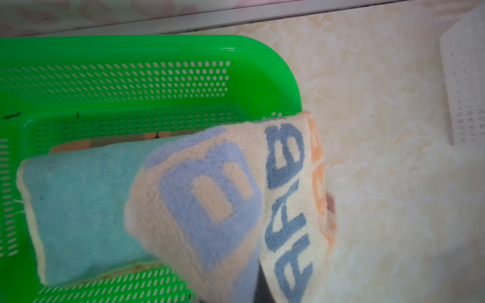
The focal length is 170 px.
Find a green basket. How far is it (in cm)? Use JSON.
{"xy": [81, 87], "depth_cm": 19.4}
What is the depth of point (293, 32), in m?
0.271
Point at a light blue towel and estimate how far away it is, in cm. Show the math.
Position in the image: (73, 186)
Edge pixels: (96, 148), (115, 269)
Apparent size = √((115 - 96)² + (269 - 148)²) = 122 px
Real size ≈ 13.7 cm
Distance = focal length · real size / apparent size = 170 · 13.7 / 122 = 19.1 cm
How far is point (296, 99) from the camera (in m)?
0.169
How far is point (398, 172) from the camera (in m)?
0.293
